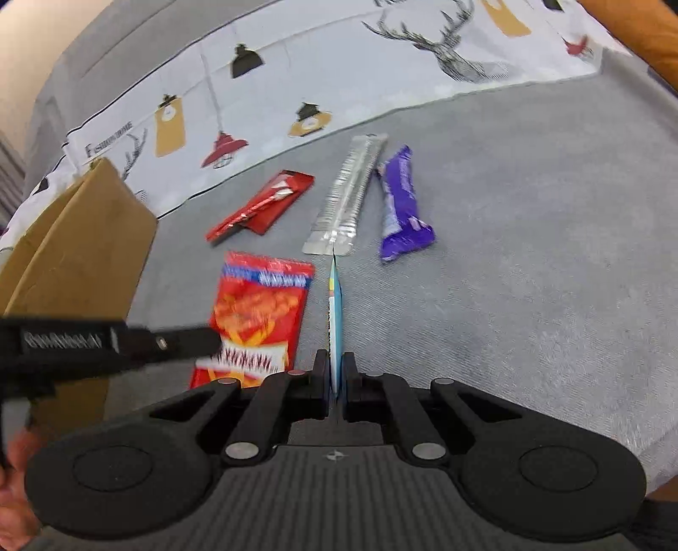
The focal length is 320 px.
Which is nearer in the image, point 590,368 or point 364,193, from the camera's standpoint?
point 590,368

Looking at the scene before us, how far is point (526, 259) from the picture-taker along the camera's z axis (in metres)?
0.177

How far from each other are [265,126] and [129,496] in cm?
46.7

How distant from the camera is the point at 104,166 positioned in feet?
0.974

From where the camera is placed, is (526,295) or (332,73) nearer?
(526,295)

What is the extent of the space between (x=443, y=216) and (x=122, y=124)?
2.020ft

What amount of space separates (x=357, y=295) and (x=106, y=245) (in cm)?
29.2

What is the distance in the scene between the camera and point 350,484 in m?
0.048

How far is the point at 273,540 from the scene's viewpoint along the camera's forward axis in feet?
0.113

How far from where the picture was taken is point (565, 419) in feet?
0.379

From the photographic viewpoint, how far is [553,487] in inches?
1.54

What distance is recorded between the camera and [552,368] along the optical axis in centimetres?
13.3

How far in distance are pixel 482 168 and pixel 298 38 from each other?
38.0 centimetres

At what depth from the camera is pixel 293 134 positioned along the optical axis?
15.21 inches

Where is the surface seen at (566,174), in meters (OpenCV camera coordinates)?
(0.190, -0.094, 0.202)

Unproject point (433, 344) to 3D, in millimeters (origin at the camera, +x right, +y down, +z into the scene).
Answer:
(53, 32, 170)

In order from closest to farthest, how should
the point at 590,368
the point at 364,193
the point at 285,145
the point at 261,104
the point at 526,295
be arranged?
the point at 590,368 → the point at 526,295 → the point at 364,193 → the point at 285,145 → the point at 261,104

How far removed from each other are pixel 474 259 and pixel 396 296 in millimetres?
57

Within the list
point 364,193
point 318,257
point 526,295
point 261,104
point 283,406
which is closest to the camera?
point 283,406

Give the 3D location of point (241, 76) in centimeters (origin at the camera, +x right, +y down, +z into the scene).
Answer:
(-15.8, -33.8, 41.1)

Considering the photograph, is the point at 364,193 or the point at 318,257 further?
the point at 364,193

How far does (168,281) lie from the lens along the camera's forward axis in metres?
0.302

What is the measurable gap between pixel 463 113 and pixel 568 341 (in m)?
0.278
